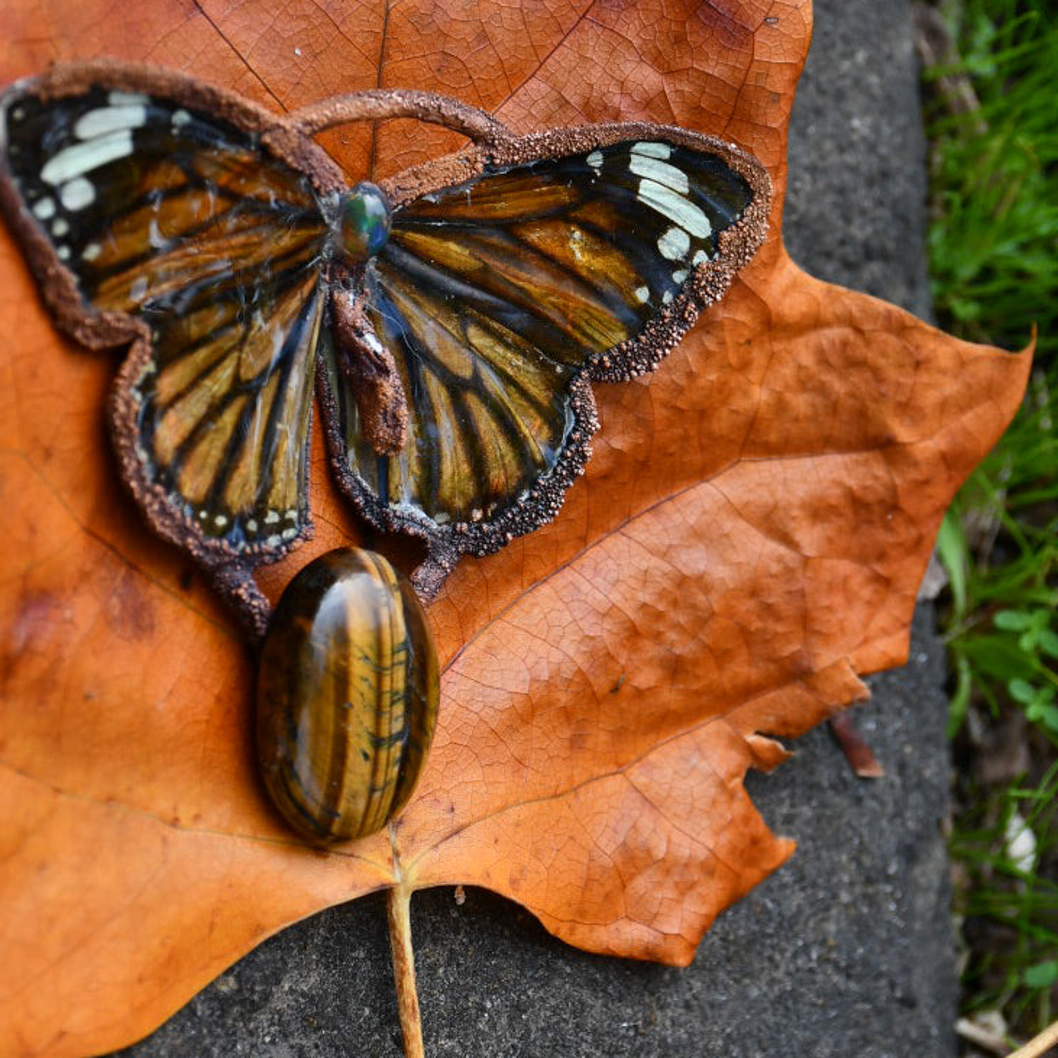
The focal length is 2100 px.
> The butterfly pendant: how wide? [centimeters]
Probably around 7.3 centimeters.
> What gripper opening do I need for the oval gemstone at (345,695)? [centimeters]
1.9 centimeters or so.
> What's the span of the butterfly wing at (178,295) along its longest direction? [centimeters]
It measures roughly 5.4 centimeters.
> Give the depth of the oval gemstone at (345,695) relative to the camera. [centimeters]
Looks like 22.5 centimeters.
> Guess how far the butterfly wing at (178,295) is from the lens. [centimeters]
I'd estimate 22.1 centimeters.
> From the image, estimate how long the oval gemstone at (345,695) really is. [centimeters]
3.1 centimeters end to end.
